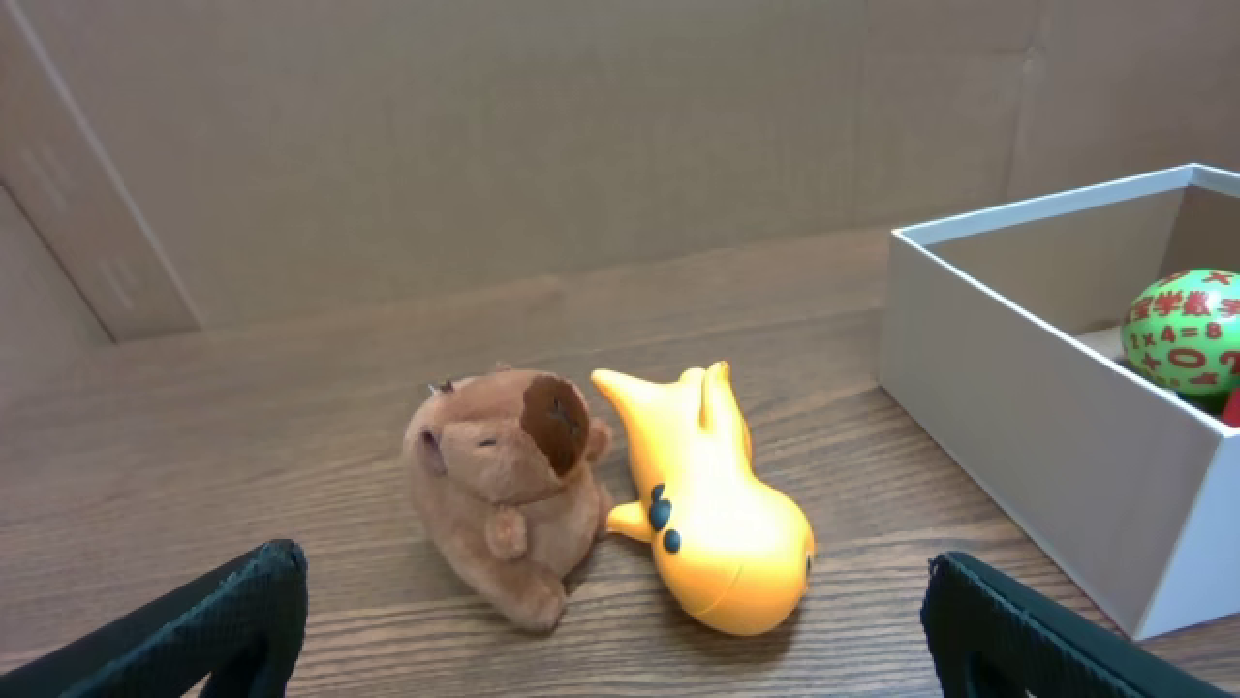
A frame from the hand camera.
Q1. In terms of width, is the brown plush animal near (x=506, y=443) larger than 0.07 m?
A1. Yes

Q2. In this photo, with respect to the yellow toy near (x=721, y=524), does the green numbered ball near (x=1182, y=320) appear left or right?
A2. Right

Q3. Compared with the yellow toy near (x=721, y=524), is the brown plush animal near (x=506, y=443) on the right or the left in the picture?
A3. Left

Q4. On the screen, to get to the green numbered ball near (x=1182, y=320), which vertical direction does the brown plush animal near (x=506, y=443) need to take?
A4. Up

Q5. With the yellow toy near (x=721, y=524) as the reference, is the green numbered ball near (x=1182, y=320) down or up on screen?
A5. Up

